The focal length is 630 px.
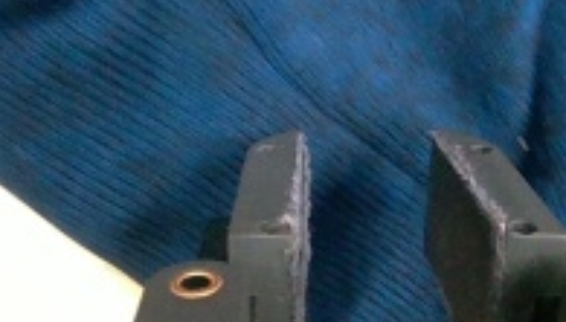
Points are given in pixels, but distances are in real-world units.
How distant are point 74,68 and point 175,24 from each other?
1.8cm

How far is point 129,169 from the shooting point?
10.0 centimetres

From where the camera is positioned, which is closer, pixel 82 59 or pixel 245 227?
pixel 245 227

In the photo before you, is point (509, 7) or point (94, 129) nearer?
point (94, 129)

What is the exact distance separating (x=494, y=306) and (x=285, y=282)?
25 mm

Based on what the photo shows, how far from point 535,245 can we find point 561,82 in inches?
2.83

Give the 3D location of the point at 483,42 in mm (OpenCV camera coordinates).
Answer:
(43, -25, 132)

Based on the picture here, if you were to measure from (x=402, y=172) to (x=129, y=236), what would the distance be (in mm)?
48

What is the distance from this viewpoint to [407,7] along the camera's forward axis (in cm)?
13.6

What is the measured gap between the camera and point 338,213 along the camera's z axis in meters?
0.11

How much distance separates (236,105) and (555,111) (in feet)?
0.23

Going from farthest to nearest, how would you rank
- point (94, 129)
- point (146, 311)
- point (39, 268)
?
point (39, 268) > point (94, 129) > point (146, 311)

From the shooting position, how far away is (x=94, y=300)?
0.402 feet

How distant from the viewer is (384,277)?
10.7 cm

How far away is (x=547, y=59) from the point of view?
135 mm

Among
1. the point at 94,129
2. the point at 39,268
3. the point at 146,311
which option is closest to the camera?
the point at 146,311

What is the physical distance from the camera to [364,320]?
4.16 inches

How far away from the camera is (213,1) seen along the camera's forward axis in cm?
11.2

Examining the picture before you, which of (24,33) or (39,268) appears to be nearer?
(24,33)

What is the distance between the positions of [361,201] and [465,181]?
2.9 cm

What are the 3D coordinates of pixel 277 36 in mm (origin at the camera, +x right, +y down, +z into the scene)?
(-1, -23, 114)

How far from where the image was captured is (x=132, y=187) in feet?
0.33

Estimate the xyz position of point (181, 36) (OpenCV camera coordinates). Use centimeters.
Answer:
(-1.7, -2.1, 10.8)
